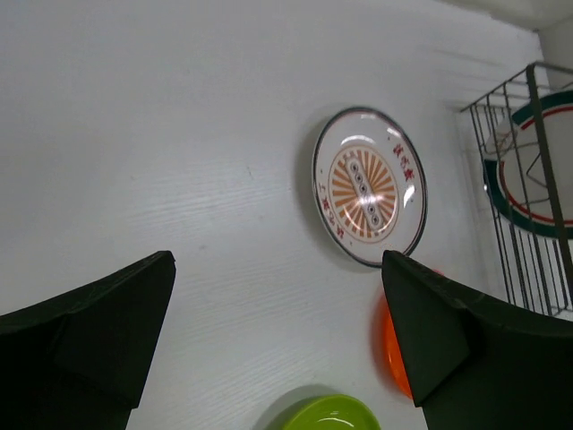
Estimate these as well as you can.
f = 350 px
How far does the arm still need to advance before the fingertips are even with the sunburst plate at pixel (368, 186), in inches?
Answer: 7.8 in
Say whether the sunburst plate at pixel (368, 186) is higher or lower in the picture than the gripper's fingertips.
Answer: higher
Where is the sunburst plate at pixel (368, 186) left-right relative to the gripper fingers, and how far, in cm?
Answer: right: 9.7 cm
